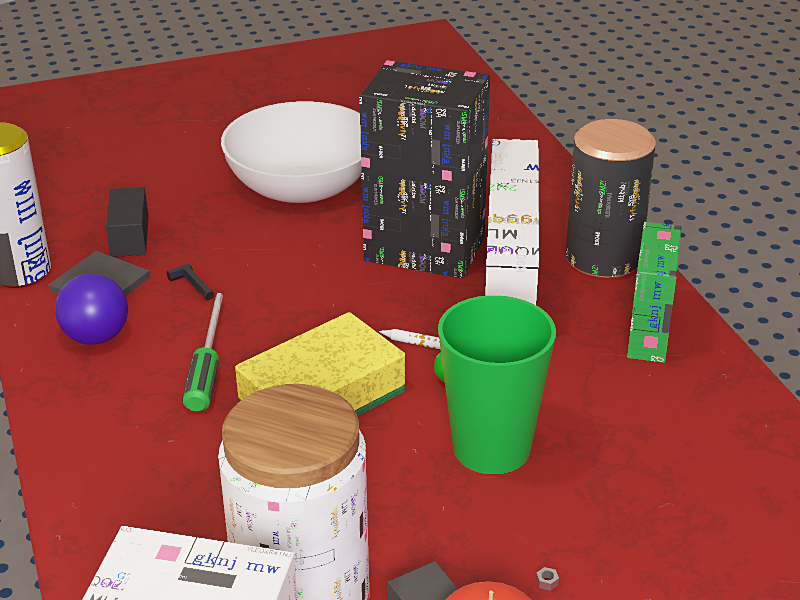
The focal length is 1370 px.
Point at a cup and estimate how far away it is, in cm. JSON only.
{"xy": [494, 391], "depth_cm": 91.8}
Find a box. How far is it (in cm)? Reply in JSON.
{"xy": [424, 167], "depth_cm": 112.1}
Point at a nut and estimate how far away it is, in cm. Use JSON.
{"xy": [547, 574], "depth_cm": 89.1}
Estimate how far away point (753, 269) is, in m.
2.467
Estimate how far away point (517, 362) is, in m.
0.905
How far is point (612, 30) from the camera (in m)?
3.299
